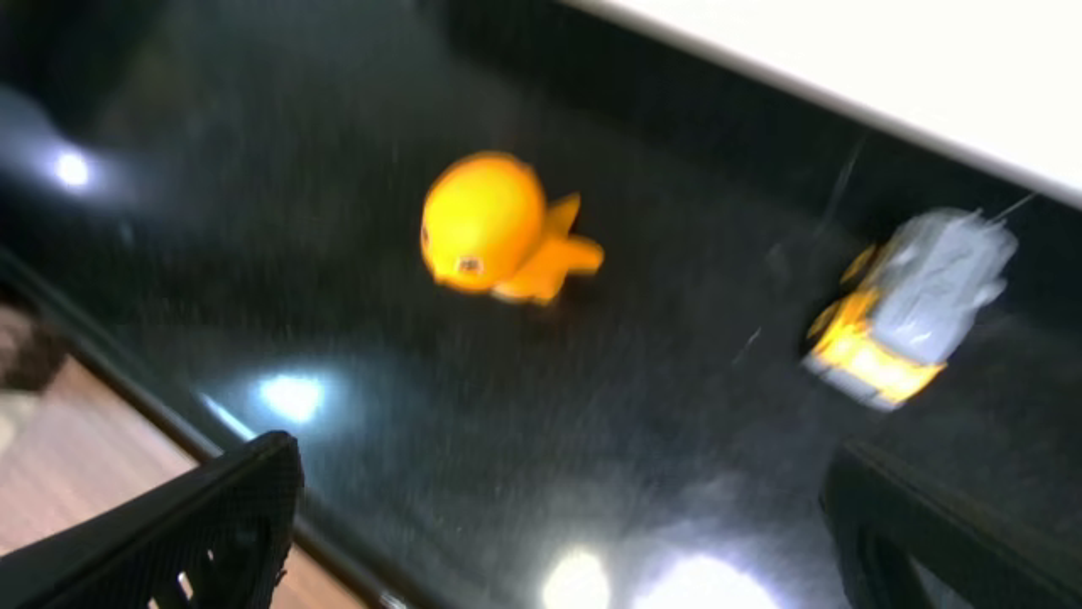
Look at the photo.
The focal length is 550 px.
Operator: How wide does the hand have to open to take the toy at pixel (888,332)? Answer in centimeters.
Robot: I'd put it at 11.3 cm.
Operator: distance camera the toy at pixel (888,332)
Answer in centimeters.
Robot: It's roughly 28.3 cm from the lens.
